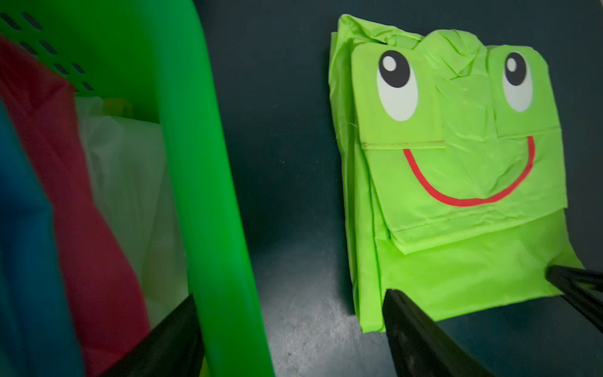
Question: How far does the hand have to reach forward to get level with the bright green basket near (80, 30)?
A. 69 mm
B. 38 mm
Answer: B

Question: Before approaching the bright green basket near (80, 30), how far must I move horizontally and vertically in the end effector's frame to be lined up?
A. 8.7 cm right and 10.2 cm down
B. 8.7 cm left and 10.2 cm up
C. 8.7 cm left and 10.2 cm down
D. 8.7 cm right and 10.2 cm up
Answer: B

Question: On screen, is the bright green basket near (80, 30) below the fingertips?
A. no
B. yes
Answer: A

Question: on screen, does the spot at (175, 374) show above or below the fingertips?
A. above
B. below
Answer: B

